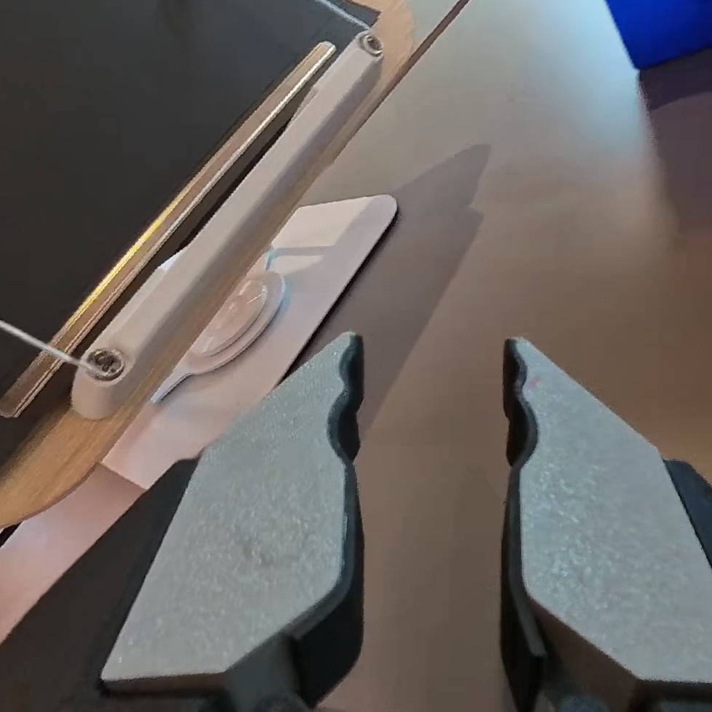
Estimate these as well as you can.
The distance between the lens and point (604, 231) is 24 cm.
The distance between the lens and point (324, 214) is 42 cm.
The distance between the lens and point (297, 321) is 35 cm.
The distance between the lens and point (203, 444) is 32 cm.
The distance between the lens and point (83, 123) is 25 cm.
The distance between the lens and point (537, 710) is 14 cm.
